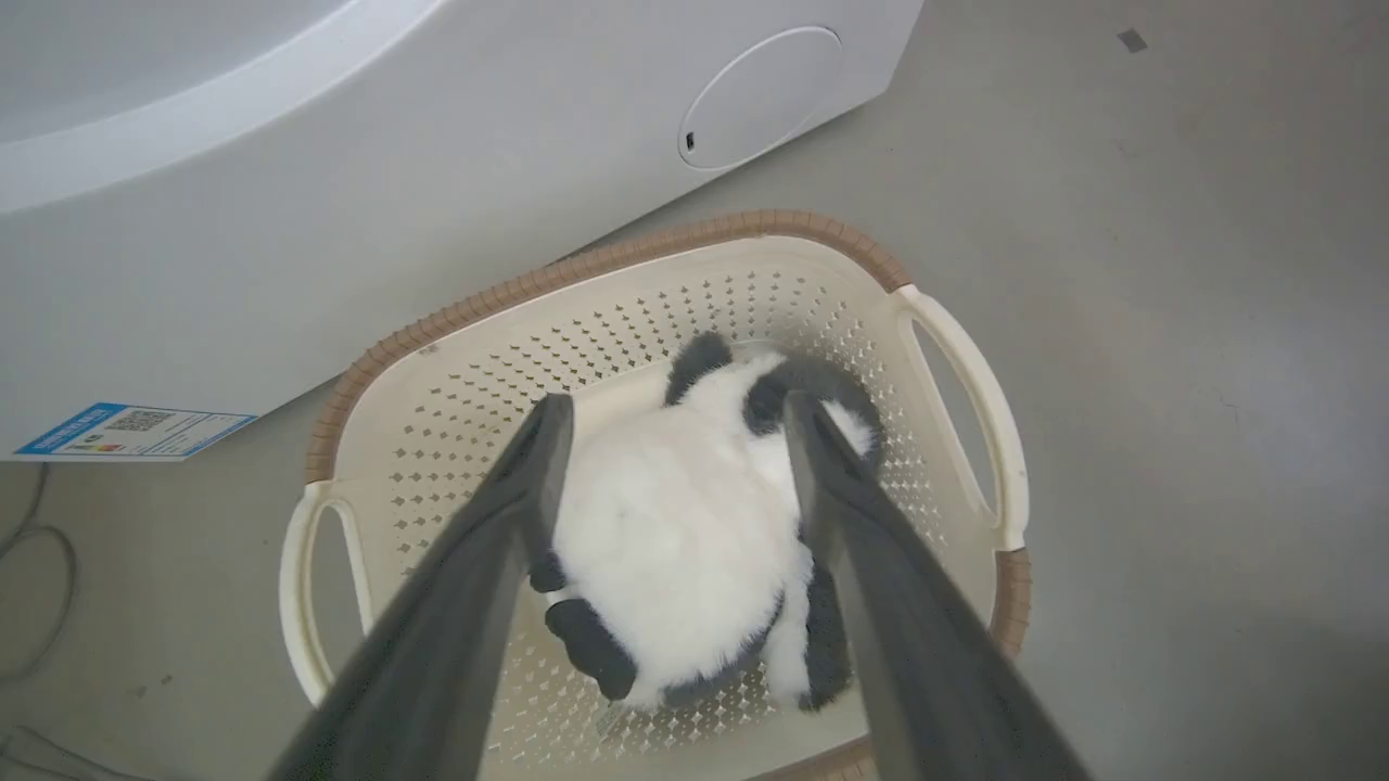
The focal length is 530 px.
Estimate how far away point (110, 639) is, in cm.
41.6
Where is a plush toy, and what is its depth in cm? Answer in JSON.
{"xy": [684, 522], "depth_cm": 25.0}
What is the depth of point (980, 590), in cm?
21.6
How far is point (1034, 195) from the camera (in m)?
0.385
